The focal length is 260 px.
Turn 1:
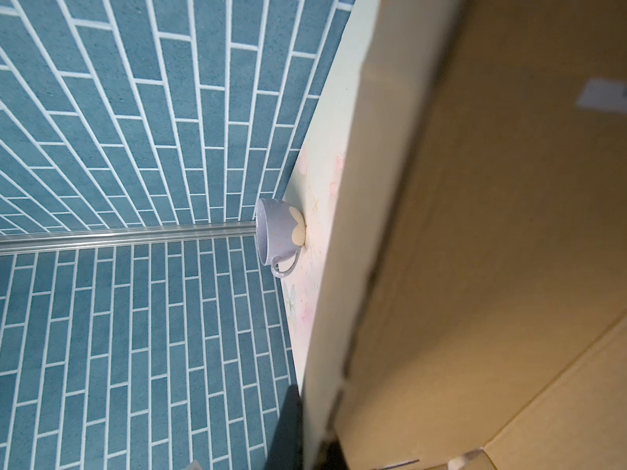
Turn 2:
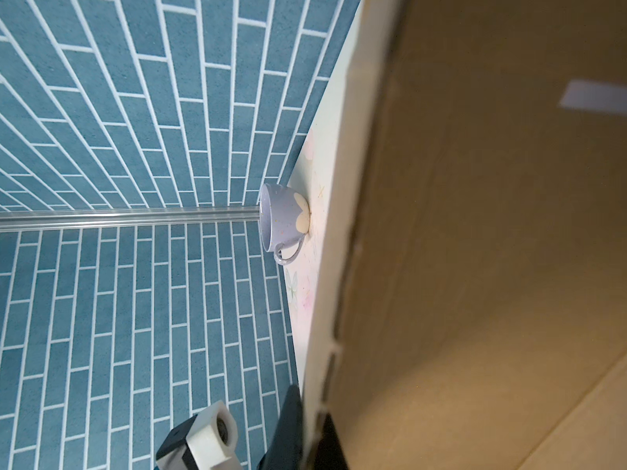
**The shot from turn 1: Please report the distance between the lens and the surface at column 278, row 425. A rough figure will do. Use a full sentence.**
The camera sees the surface at column 278, row 425 at a depth of 3 inches.

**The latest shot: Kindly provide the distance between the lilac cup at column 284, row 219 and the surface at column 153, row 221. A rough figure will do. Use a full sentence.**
The segment joining the lilac cup at column 284, row 219 and the surface at column 153, row 221 has a length of 18 inches.

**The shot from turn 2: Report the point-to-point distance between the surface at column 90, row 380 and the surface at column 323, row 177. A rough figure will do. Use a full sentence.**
The distance separating the surface at column 90, row 380 and the surface at column 323, row 177 is roughly 26 inches.

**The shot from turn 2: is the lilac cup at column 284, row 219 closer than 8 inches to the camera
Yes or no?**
No

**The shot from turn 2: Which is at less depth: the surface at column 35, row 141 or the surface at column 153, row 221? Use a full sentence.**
Out of the surface at column 35, row 141 and the surface at column 153, row 221, closest to the camera is the surface at column 35, row 141.

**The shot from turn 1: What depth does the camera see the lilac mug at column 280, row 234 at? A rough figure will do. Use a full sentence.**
The z-distance from the camera to the lilac mug at column 280, row 234 is 18 inches.

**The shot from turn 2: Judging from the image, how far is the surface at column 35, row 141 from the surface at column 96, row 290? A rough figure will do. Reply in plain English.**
Straight-line distance, the surface at column 35, row 141 to the surface at column 96, row 290: 13 inches.

